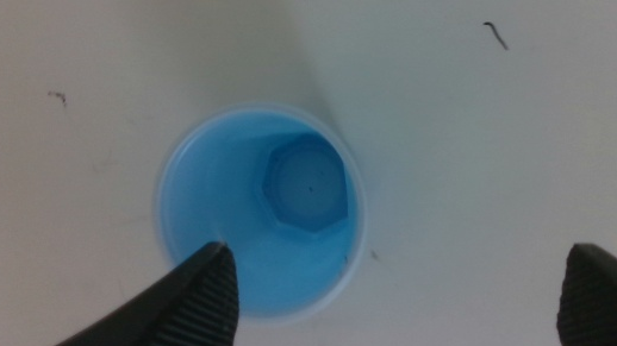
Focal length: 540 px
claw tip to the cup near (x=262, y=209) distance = 14 cm
